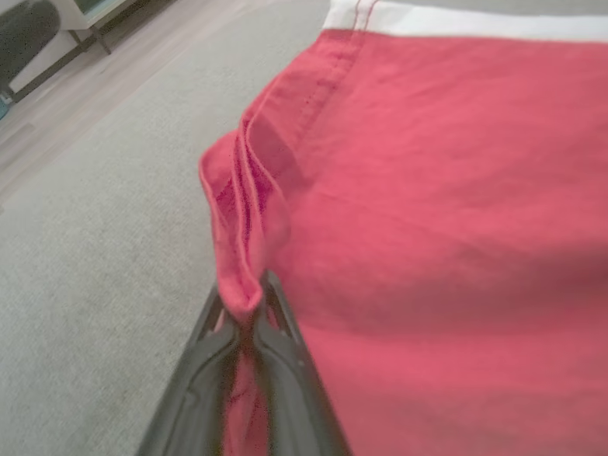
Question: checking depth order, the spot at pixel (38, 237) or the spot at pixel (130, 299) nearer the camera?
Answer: The closer one is the spot at pixel (130, 299).

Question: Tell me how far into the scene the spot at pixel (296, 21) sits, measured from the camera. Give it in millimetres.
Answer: Estimated at 399 mm.

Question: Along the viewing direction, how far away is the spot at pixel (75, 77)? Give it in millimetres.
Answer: Approximately 1864 mm.

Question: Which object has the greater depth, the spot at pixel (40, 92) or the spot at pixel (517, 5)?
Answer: The farther one is the spot at pixel (40, 92).

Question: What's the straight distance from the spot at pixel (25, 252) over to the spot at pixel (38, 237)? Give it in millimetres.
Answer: Looks like 16 mm.

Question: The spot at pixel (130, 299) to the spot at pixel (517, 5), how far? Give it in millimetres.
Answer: Approximately 311 mm.

